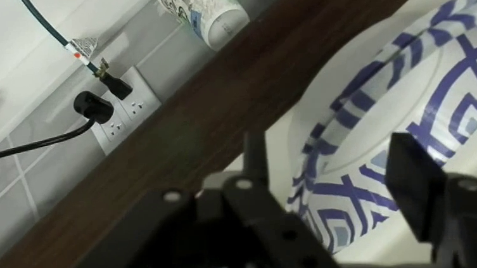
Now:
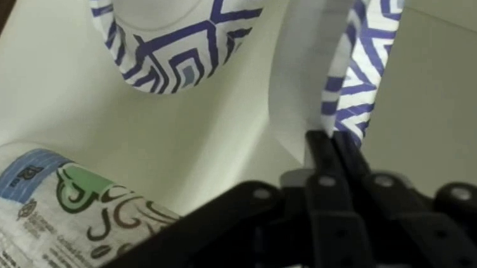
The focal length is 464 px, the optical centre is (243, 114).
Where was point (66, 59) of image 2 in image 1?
[281, 168]
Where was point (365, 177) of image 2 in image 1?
on the gripper
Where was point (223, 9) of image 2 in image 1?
hidden
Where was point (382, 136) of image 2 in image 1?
out of view
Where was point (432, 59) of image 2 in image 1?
out of view
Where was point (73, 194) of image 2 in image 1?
out of view
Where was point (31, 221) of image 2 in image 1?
out of view
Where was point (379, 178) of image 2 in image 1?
on the gripper
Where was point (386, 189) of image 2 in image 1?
on the gripper
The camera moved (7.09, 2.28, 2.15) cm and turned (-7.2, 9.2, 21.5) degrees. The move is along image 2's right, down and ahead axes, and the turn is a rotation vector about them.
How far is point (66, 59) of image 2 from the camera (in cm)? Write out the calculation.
In image 1: (281, 168)
Lens distortion: small
Corrected for the turn = (281, 168) rotated by (7.2, -9.2, -21.5) degrees = (214, 107)
Shift in x = 214 - 66 = 148 px
Pixels from centre = 214 - 243 = -29 px
Depth = (focal length * move right - pixels from centre * move ahead) / shift = (464 * 7.09 - (-29) * 2.15) / 148 = (3289.76 - (-62.35)) / 148 = 3352.11 / 148 = 22.6 cm
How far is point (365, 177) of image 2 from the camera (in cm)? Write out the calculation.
In image 1: it moves with the camera, so can't triangulate
Depth ≈ 13.2 cm
